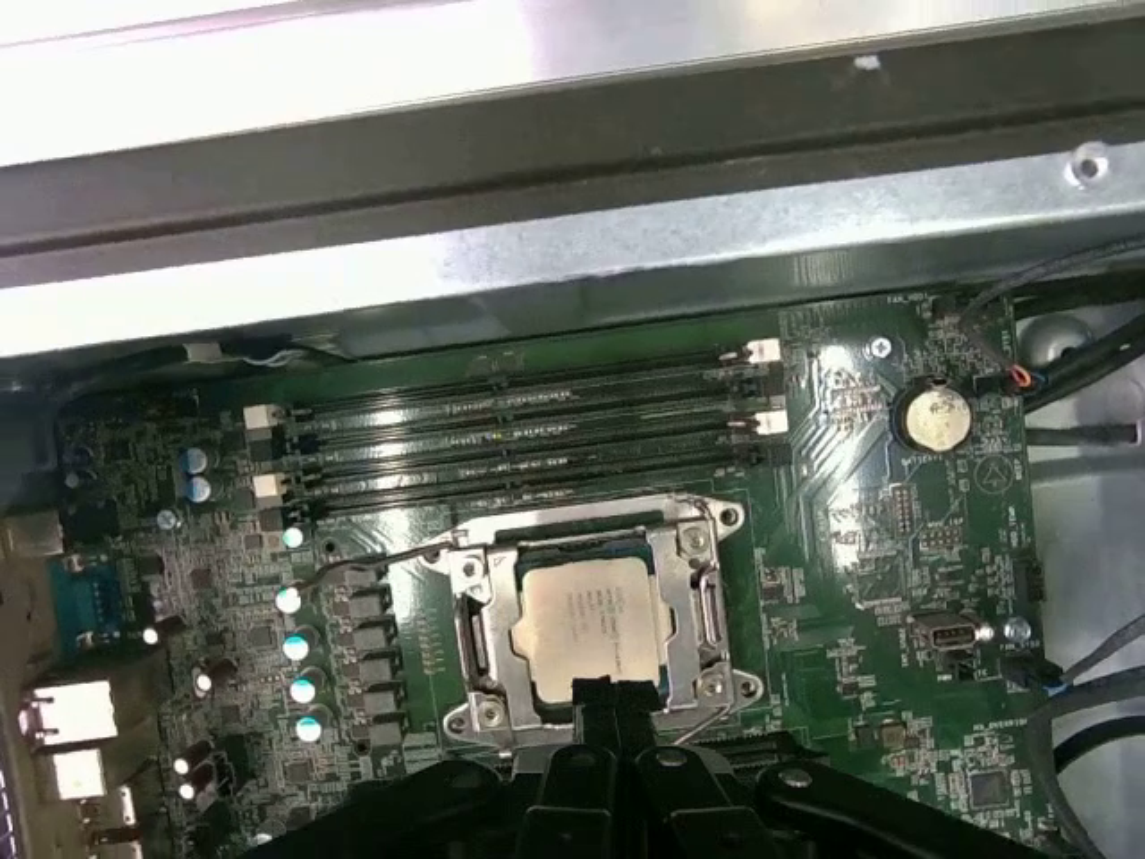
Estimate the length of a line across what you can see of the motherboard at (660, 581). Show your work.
Real span ≈ 31.0 cm
Edge pixels: (57, 609), (1036, 565)
Apparent span = √((1036 − 57)² + (609 − 565)²) = 980 px
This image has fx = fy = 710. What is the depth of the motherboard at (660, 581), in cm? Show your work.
Depth = focal length × real span / apparent span = 710 × 31.0 / 980 = 22.5 cm
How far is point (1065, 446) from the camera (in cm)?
24.1
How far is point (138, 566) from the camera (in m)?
0.23
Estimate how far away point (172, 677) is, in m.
0.23
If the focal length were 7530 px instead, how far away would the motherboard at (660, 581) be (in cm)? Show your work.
Depth = focal length × real span / apparent span = 7530 × 31.0 / 980 = 238.2 cm
